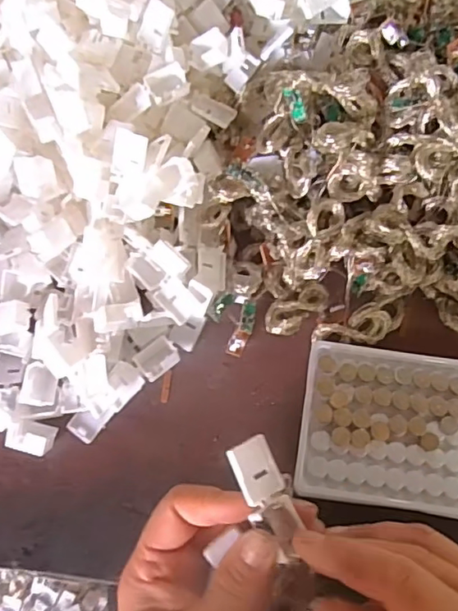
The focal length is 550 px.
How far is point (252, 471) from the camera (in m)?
0.247
